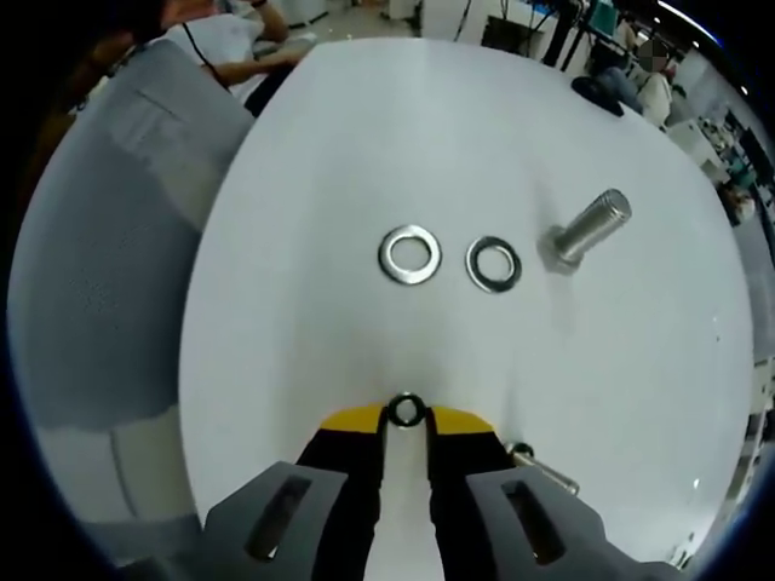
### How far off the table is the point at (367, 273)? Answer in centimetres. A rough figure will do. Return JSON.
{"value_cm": 0}

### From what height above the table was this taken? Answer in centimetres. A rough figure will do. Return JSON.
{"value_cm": 13}

